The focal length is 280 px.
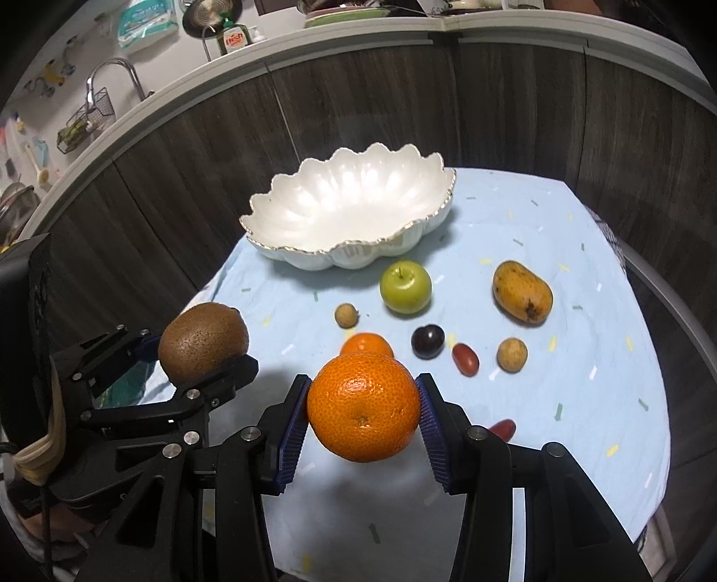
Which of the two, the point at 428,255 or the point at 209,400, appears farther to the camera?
the point at 428,255

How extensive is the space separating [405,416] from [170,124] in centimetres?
65.1

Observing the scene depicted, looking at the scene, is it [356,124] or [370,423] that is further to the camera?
[356,124]

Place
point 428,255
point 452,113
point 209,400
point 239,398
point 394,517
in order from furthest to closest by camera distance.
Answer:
point 452,113 > point 428,255 > point 239,398 > point 394,517 > point 209,400

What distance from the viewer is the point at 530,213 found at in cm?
32.3

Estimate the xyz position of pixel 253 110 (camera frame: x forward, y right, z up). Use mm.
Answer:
(432, -225, 411)

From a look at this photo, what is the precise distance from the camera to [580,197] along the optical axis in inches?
14.45

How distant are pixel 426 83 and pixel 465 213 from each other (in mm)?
442

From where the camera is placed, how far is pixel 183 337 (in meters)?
0.13

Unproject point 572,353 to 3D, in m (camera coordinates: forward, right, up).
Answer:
(0.191, 0.186, -0.039)

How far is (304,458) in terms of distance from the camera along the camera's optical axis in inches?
7.45

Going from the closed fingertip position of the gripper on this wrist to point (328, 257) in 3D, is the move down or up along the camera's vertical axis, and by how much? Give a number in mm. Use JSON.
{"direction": "up", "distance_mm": 87}

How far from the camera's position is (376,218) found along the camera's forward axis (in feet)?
1.22

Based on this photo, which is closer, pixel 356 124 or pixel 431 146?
pixel 356 124

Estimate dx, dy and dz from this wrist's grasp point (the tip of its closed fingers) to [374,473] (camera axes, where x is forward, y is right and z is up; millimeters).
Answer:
(44, 8, -82)

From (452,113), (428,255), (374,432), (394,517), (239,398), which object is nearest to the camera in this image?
(374,432)

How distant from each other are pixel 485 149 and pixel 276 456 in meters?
0.74

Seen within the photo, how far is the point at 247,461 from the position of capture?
0.06 metres

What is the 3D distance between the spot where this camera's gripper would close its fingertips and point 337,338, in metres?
0.14

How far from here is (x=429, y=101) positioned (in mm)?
531

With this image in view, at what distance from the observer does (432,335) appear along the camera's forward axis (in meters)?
0.22

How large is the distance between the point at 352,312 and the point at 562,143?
496mm

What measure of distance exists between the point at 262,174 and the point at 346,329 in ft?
1.55

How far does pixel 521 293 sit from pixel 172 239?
711 mm

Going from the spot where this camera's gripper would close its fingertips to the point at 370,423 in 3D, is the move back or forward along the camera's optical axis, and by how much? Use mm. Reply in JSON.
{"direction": "back", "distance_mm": 39}

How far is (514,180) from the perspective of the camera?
1.271ft

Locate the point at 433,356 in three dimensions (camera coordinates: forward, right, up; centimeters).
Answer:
(22.8, 6.0, -4.0)
